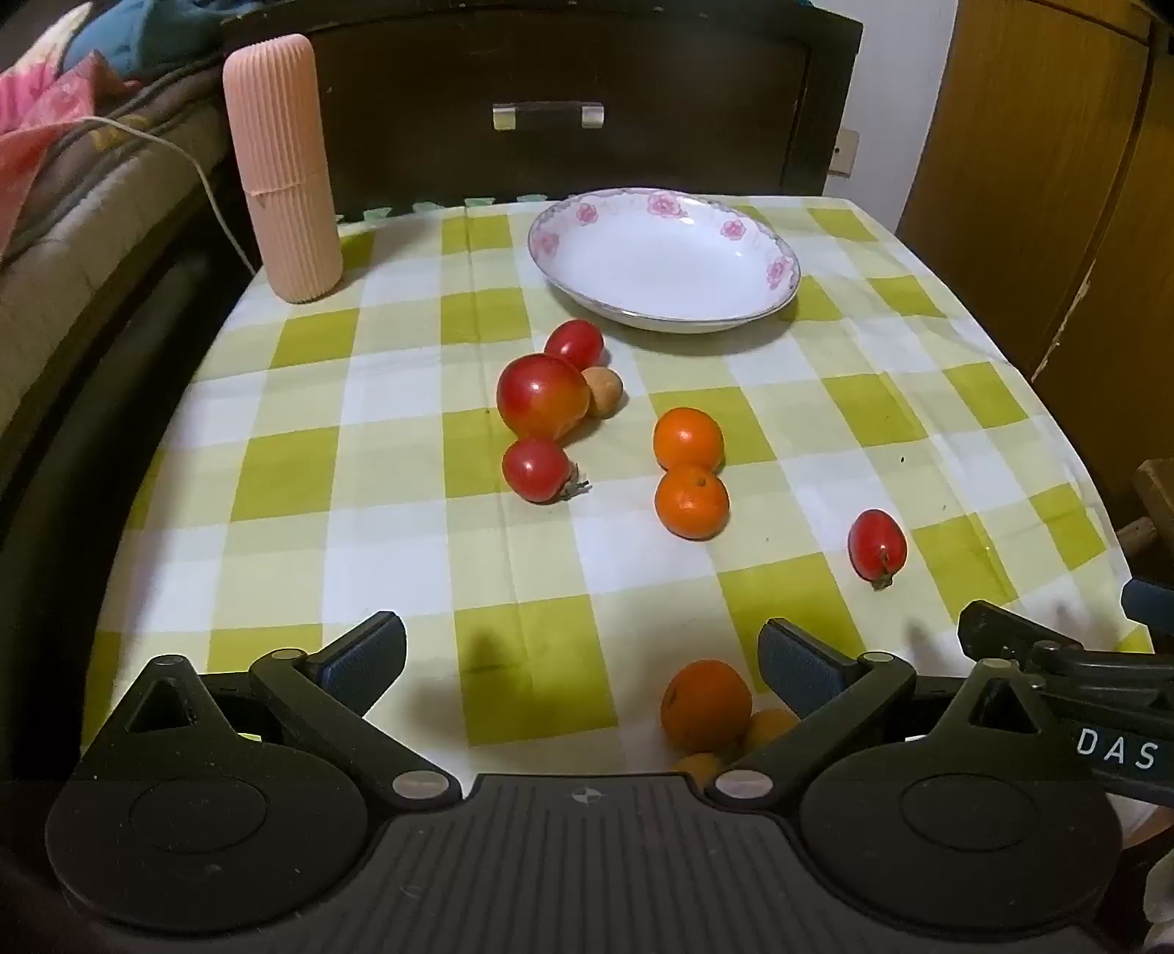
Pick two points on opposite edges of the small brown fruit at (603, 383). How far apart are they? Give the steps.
Physical span ≈ 2.6 cm
Edge pixels: (600, 365), (610, 416)
Span in the image = √((610 − 600)² + (416 − 365)²) = 52 px
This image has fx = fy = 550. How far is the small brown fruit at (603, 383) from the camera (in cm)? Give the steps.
Distance from the camera = focal length × physical span ÷ span in the image = 550 × 2.6 ÷ 52 = 27.5 cm
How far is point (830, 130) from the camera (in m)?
0.395
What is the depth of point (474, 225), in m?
0.400
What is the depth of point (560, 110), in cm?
36.2
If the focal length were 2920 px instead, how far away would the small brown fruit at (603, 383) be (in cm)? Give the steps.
Distance from the camera = focal length × physical span ÷ span in the image = 2920 × 2.6 ÷ 52 = 146.0 cm
